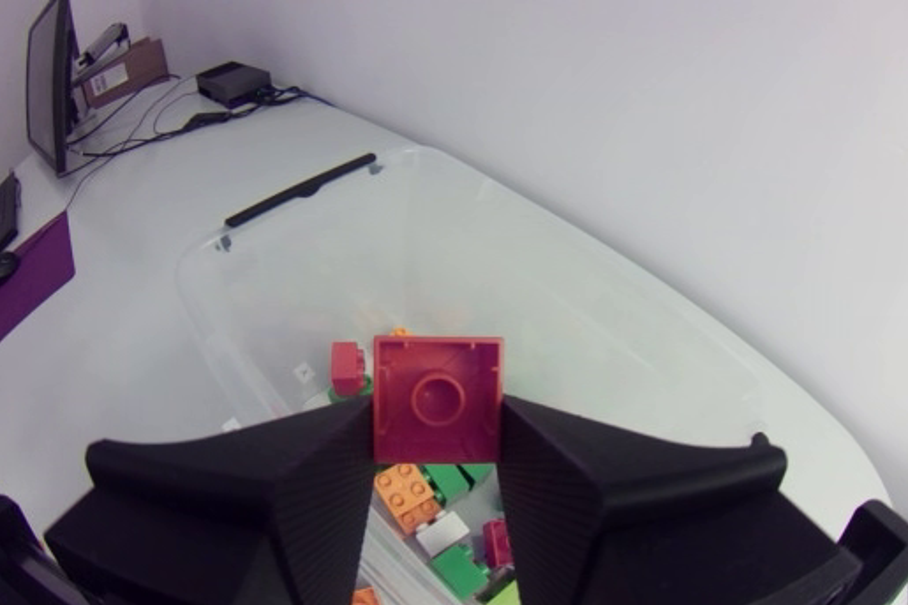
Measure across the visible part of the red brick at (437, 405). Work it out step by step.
Physical size: about 3.3 cm
Endpoints: (437, 336), (437, 463)
Apparent size = 463 - 336 = 127 px
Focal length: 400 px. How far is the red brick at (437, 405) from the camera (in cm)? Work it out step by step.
Distance = focal length * physical size / apparent size = 400 * 3.3 / 127 = 10.4 cm
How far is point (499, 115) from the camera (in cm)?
50.7
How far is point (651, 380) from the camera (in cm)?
21.1
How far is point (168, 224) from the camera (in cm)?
46.8
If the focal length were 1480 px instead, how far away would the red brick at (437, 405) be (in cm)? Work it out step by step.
Distance = focal length * physical size / apparent size = 1480 * 3.3 / 127 = 38.5 cm
